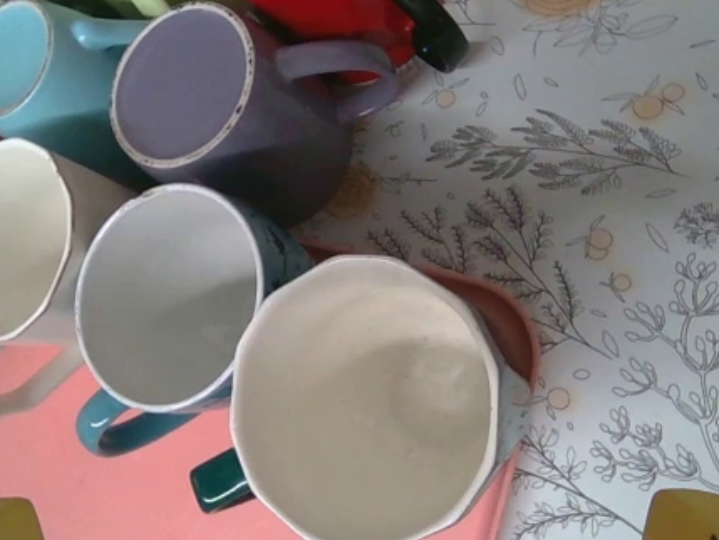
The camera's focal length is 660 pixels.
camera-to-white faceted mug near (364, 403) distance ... 24.5cm
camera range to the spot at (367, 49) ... 27.8cm
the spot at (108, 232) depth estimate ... 24.3cm
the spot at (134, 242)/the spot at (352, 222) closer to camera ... The spot at (134, 242)
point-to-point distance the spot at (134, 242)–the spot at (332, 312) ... 9.0cm
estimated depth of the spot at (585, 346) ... 27.5cm
